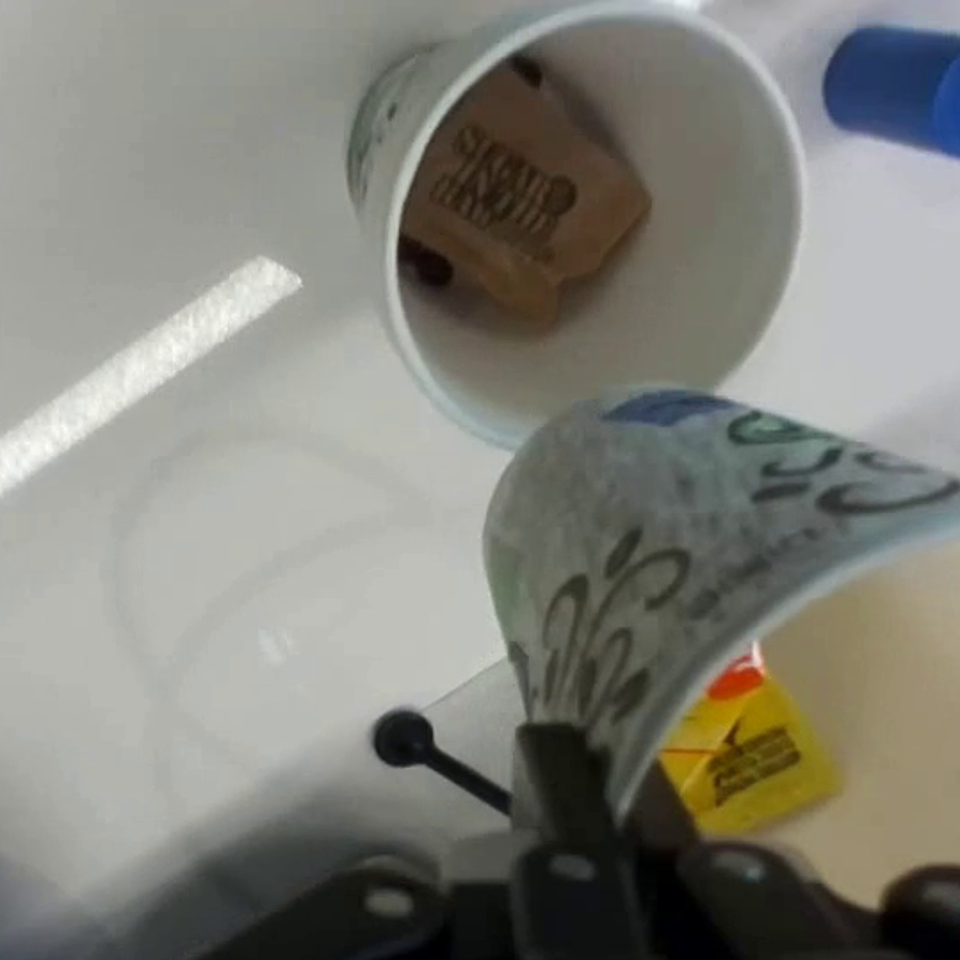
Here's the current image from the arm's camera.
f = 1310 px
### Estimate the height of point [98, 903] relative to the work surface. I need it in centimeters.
0.0

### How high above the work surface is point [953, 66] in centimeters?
5.6

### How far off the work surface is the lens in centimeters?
39.0

